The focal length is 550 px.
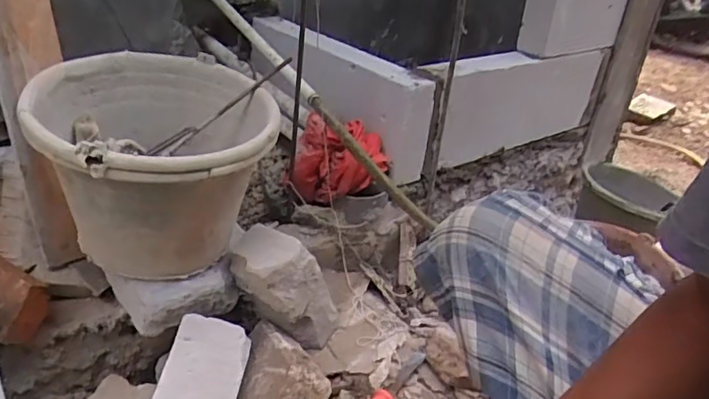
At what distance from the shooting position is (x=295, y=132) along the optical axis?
1.073m

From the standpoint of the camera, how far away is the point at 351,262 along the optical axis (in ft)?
3.424

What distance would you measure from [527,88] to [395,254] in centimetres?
45.8

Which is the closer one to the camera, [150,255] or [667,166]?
[150,255]

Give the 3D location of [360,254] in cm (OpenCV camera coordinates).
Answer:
(1.1, 10.3, 102.6)

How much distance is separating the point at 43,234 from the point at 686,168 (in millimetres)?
2197

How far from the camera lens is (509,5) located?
154.9 centimetres

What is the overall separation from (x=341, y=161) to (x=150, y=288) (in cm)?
41.5

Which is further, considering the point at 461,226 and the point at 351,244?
the point at 351,244

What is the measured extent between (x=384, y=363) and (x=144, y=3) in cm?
82.4

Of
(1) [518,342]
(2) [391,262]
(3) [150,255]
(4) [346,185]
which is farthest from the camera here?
(2) [391,262]

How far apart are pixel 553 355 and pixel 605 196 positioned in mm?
782

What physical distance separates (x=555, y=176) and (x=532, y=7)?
0.450 meters

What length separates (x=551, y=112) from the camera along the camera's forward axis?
127.1cm

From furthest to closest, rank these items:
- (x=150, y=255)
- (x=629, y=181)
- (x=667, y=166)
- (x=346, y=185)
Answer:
(x=667, y=166) > (x=629, y=181) > (x=346, y=185) > (x=150, y=255)

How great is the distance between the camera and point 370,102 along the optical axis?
0.980m

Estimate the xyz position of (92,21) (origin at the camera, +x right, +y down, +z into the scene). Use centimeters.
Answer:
(-48.0, -32.6, 100.8)

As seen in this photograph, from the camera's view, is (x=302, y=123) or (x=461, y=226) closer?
(x=461, y=226)

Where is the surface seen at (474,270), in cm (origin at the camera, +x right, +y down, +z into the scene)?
(11.2, 6.6, 51.5)

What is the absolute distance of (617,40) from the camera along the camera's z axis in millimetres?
1308

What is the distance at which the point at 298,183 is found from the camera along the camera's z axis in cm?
100.1

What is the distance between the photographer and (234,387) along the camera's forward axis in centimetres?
70.4

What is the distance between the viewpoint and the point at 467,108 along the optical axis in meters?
1.048
